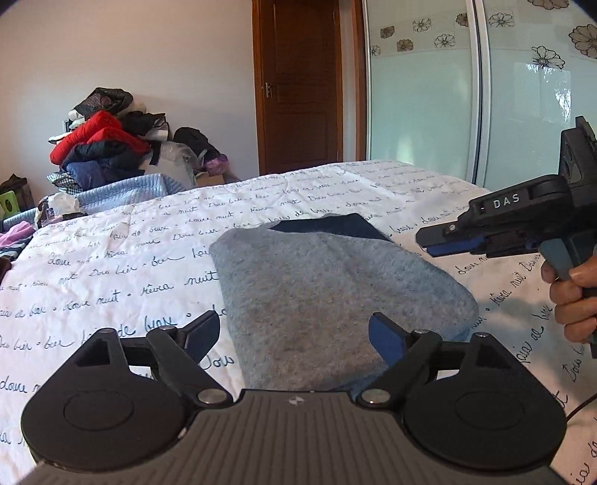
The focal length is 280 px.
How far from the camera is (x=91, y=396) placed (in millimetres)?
46

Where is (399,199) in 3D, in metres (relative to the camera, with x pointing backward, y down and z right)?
(-0.549, -0.106, 0.218)

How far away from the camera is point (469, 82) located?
82.6 cm

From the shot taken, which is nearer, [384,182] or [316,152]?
[384,182]

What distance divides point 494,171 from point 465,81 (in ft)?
1.32

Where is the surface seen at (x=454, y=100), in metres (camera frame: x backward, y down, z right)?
(-0.936, -0.652, 0.694)

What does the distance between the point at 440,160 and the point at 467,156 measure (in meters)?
0.17

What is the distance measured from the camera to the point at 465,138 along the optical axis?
962 millimetres

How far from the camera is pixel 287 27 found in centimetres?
200.7

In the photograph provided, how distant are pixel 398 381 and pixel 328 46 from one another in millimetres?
3037

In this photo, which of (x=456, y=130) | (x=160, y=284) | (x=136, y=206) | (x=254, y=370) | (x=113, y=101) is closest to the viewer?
(x=254, y=370)

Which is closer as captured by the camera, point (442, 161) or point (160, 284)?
point (160, 284)

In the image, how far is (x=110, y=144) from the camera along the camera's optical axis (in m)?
1.34

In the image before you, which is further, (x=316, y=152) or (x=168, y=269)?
(x=316, y=152)

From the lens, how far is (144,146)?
5.449ft

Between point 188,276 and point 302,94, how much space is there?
257.5 centimetres

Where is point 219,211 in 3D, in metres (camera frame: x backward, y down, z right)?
(-0.535, -0.076, -0.149)

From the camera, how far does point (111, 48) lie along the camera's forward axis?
4.910 ft

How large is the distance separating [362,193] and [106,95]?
1.92 m

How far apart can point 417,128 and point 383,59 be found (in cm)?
47.5

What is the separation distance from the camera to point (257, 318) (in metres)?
0.21

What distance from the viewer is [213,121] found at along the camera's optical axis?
87.11 inches

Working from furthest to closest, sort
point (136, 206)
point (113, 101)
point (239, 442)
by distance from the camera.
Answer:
point (113, 101), point (136, 206), point (239, 442)
